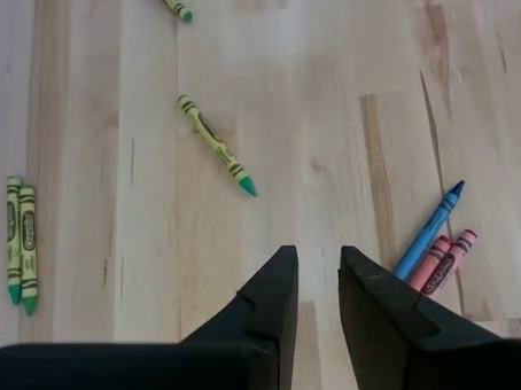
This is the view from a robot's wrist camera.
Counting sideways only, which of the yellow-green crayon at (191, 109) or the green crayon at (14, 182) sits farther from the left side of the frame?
The yellow-green crayon
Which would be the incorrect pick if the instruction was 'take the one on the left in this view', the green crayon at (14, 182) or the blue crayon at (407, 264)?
The blue crayon
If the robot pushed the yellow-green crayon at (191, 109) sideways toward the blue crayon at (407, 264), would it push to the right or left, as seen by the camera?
Right
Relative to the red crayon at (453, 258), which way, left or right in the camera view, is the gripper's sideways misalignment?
Left
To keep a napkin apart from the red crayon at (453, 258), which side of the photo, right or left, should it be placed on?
Left
